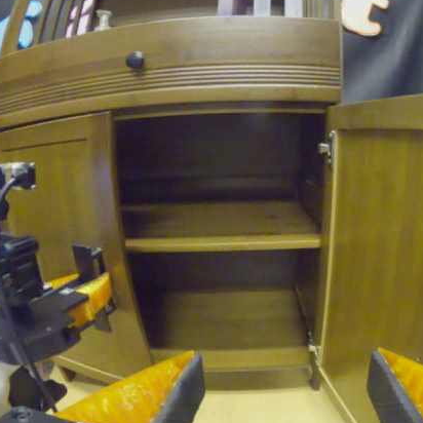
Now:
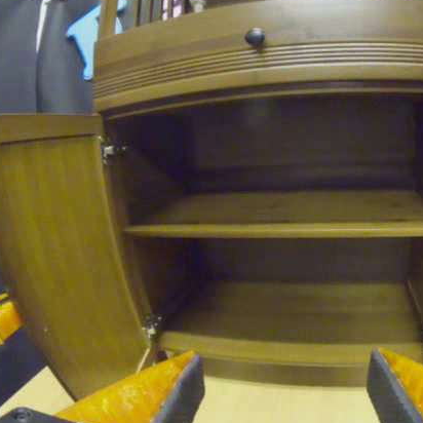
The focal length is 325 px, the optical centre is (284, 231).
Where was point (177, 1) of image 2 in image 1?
[85, 11]
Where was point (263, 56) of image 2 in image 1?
[142, 79]
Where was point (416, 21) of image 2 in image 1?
[293, 42]
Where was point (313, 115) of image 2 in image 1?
[202, 129]
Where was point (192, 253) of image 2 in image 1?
hidden
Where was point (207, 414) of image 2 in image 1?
hidden
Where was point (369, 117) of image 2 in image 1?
[255, 130]
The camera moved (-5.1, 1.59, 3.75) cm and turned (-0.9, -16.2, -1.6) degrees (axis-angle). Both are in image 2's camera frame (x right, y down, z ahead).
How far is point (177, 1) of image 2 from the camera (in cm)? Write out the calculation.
Match in image 1: (85, 11)
Lens distortion: too large to triangulate
Depth by eye ≈ 65.2 cm
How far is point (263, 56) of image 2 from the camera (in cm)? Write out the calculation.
Match in image 1: (142, 79)
Lens distortion: too large to triangulate
Depth by eye ≈ 38.2 cm
